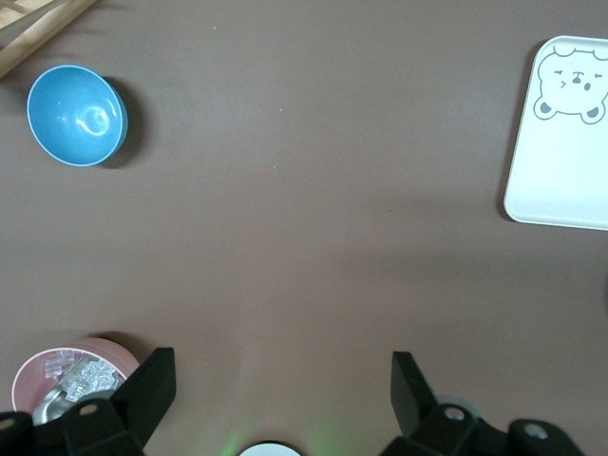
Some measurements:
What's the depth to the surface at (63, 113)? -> 532 millimetres
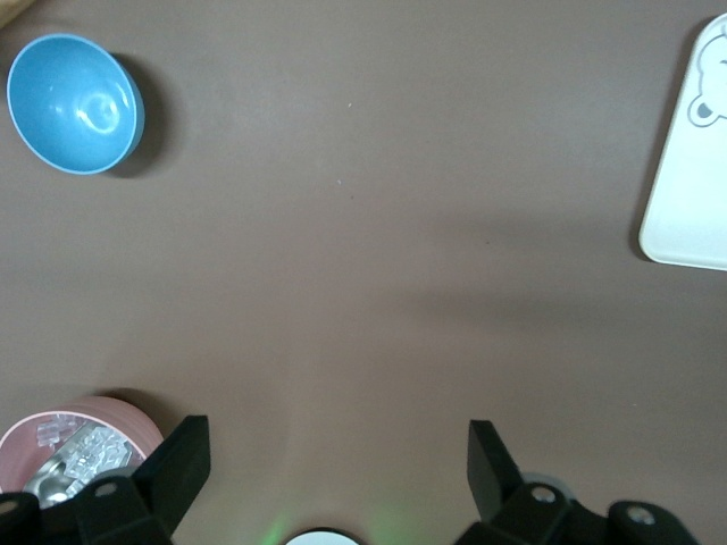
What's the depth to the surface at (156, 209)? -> 530 millimetres
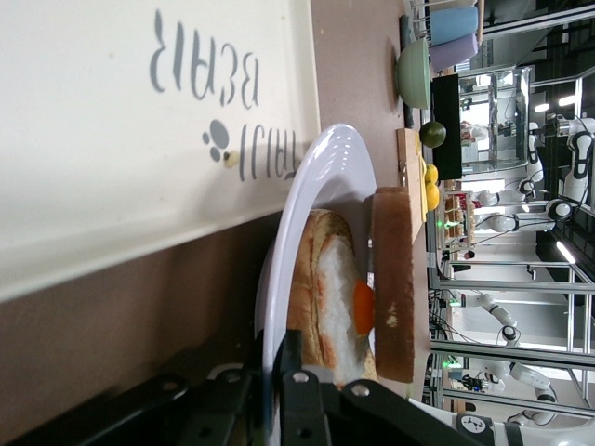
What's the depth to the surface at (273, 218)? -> 214 millimetres
